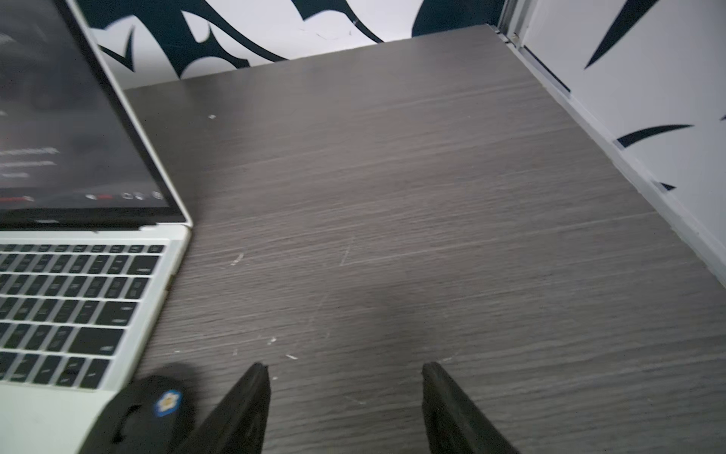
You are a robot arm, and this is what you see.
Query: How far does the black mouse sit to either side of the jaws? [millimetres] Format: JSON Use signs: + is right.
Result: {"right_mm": -120}
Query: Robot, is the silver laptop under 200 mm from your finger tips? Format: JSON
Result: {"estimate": false}
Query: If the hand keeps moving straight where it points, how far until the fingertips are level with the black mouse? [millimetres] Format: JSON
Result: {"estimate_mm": 22}
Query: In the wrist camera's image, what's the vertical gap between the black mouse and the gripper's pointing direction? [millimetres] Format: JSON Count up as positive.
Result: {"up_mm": -72}
